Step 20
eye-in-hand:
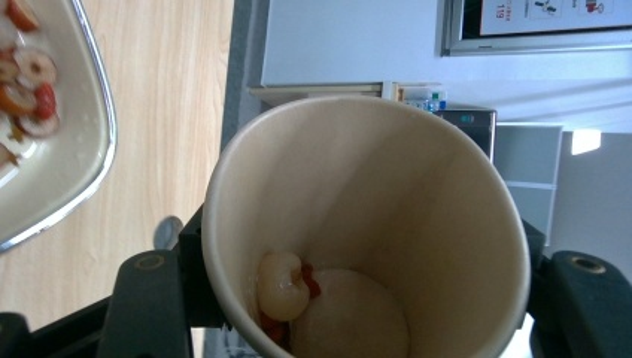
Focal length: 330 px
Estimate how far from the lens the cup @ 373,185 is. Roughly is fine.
Roughly 125 mm.

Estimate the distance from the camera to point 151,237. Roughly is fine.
Roughly 358 mm.

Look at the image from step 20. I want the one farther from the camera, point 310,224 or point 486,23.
Point 486,23.

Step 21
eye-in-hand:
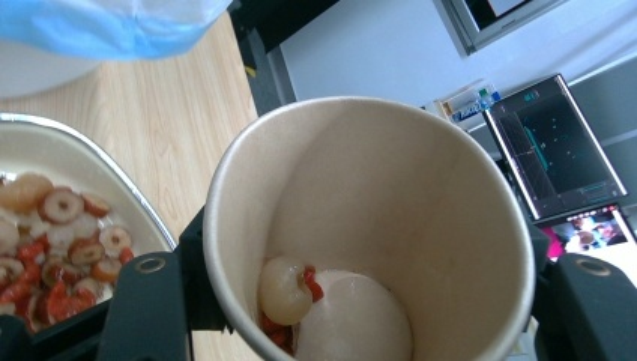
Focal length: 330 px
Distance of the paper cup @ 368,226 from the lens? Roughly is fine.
Roughly 137 mm.

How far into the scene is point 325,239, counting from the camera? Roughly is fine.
Roughly 143 mm.

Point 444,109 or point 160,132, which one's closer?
Point 160,132.

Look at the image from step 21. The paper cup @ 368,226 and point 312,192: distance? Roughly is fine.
Roughly 30 mm.

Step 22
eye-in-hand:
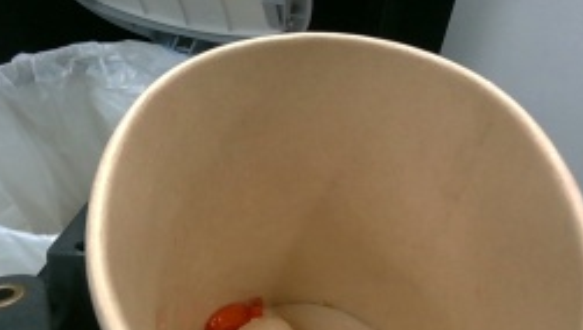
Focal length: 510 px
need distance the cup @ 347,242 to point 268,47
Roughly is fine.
Roughly 69 mm.

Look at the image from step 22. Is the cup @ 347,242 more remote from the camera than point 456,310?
Yes.

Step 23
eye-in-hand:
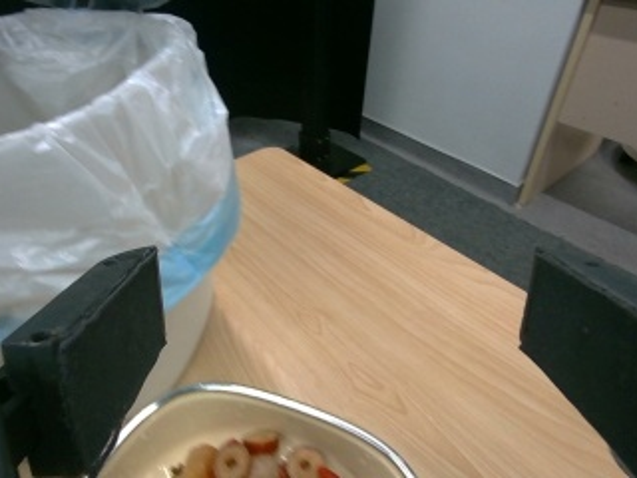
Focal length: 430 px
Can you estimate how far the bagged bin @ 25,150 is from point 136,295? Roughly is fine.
Roughly 129 mm.

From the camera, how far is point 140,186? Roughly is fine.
Roughly 217 mm.

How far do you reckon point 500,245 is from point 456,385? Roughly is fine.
Roughly 1150 mm.

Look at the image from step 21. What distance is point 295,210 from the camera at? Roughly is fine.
Roughly 124 mm.

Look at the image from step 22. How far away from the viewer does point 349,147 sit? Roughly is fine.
Roughly 122 mm.

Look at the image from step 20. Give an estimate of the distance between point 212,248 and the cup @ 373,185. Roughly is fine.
Roughly 74 mm.

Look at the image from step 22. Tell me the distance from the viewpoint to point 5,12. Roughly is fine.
Roughly 1152 mm.

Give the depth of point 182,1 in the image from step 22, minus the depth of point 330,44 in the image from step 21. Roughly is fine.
-1311 mm.

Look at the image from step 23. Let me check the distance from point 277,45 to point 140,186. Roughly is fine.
Roughly 1450 mm.

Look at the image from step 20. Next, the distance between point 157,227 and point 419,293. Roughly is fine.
Roughly 331 mm.

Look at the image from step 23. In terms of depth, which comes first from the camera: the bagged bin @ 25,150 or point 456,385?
The bagged bin @ 25,150.

